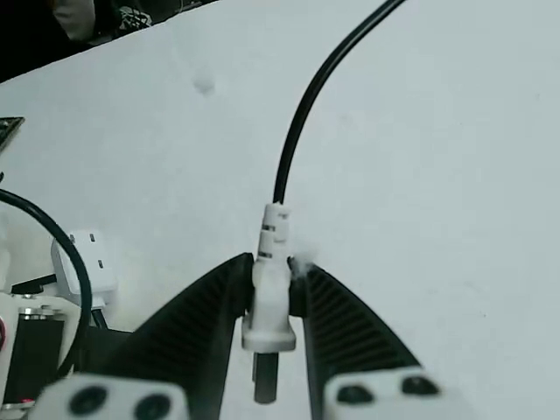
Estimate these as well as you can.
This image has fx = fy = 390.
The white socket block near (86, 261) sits 10 in from the camera.
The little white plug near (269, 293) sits 5 in from the camera.
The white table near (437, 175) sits 11 in from the camera.
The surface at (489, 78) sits 13 in from the camera.
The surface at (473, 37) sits 14 in from the camera.
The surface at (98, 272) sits 10 in from the camera.
